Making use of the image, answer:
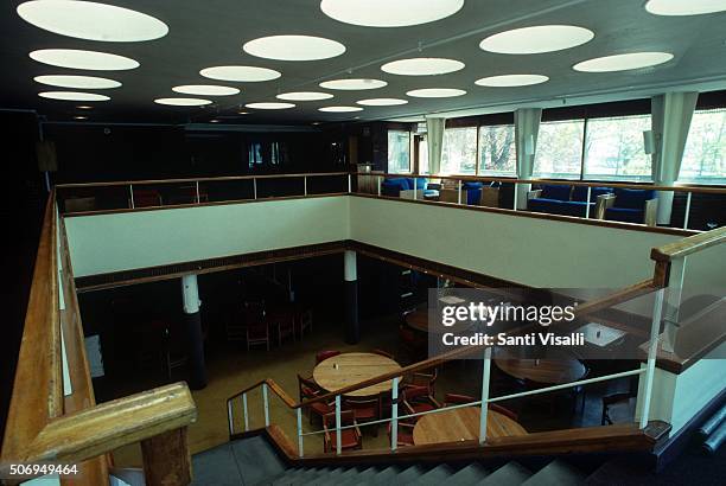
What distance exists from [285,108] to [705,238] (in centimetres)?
924

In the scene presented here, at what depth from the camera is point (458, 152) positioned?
1465 cm

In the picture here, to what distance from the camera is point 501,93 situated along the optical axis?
8172 mm

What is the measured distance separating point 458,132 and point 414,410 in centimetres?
1027

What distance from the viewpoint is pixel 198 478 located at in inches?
233

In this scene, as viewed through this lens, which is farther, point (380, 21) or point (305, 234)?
point (305, 234)

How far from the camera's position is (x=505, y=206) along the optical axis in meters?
11.9

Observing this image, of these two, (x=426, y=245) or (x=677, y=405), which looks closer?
(x=677, y=405)

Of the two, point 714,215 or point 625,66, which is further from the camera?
point 714,215

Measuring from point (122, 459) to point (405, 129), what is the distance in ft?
41.7

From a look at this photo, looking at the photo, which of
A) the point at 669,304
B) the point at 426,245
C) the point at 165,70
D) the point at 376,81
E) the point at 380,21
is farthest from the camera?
the point at 426,245

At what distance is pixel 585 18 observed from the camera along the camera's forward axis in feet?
11.8

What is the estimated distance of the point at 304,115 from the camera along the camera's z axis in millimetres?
11961

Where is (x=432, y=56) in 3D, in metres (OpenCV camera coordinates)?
(0.79, -2.13, 4.86)

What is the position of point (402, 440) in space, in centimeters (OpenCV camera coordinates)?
(57, 285, 616)

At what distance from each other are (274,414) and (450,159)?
10374 millimetres

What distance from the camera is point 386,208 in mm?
8695

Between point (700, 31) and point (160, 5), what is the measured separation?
4.86 m

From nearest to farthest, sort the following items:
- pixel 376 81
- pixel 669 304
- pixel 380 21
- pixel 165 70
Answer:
pixel 669 304 < pixel 380 21 < pixel 165 70 < pixel 376 81

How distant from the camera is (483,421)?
2.28m

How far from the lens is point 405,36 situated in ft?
13.2

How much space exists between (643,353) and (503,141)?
12174mm

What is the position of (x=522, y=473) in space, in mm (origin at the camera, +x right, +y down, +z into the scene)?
(817, 1182, 2186)
